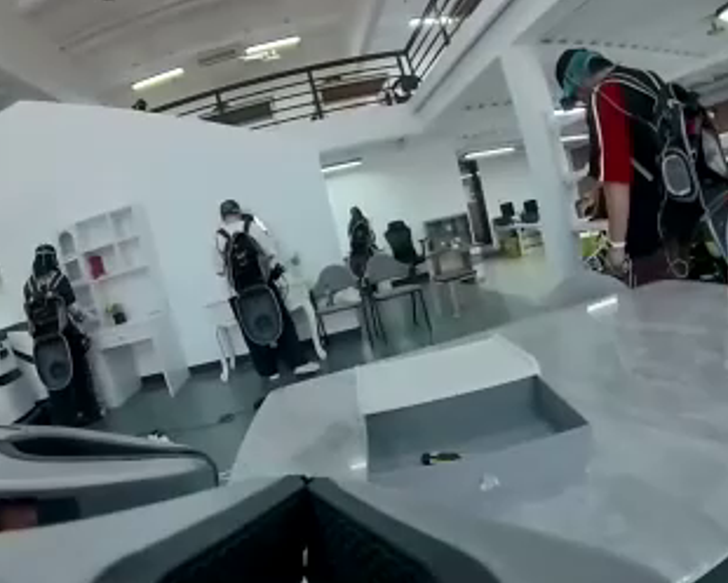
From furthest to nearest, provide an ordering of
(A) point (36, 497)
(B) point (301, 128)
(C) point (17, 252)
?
(B) point (301, 128) → (C) point (17, 252) → (A) point (36, 497)

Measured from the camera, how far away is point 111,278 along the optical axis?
3051 mm

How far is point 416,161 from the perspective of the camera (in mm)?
5229

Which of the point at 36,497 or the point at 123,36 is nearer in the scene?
the point at 36,497

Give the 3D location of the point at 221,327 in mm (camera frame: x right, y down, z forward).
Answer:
(-1347, 344, 3184)

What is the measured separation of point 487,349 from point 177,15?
748.2cm

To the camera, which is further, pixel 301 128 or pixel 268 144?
pixel 301 128

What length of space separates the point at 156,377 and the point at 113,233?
1.559 m

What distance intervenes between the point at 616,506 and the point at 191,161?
3782 mm

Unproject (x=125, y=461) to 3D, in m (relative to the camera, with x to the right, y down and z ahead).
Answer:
(-0.089, 0.065, 0.107)

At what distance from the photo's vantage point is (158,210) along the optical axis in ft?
10.233

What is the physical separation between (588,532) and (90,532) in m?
0.358

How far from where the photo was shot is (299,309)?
3.150m

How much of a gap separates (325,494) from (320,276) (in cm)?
332.9

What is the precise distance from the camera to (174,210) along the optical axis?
3.160 m

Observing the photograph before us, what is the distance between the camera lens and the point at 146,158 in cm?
304.4

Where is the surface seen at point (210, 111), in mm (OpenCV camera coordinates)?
(-2141, -2616, 4504)

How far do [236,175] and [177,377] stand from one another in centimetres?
209.8

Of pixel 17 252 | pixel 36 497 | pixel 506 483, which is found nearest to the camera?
pixel 36 497

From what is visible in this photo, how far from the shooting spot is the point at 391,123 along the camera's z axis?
4.750 metres

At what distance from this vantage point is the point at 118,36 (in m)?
4.750

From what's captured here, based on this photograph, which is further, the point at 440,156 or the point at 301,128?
the point at 440,156

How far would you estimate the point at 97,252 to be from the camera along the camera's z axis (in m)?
2.975
